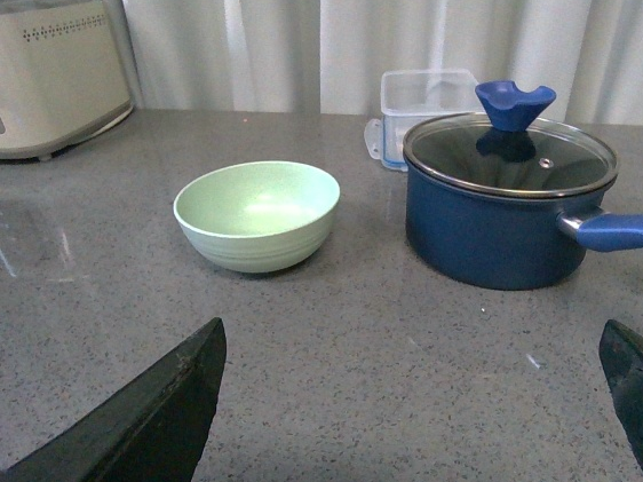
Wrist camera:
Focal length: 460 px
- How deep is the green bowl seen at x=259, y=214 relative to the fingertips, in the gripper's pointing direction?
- 299mm
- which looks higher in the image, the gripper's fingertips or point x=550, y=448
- The gripper's fingertips
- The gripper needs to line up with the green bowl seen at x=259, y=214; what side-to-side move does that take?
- Left: 109mm
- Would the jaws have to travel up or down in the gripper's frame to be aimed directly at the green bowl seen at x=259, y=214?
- Down
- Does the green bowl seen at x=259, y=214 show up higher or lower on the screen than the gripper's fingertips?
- Higher
